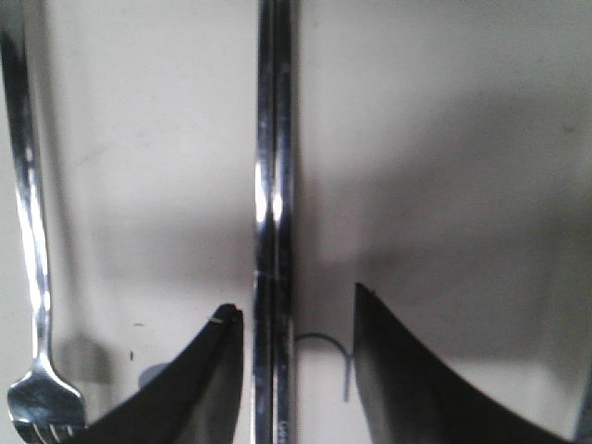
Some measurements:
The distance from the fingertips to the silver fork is 0.079 m.
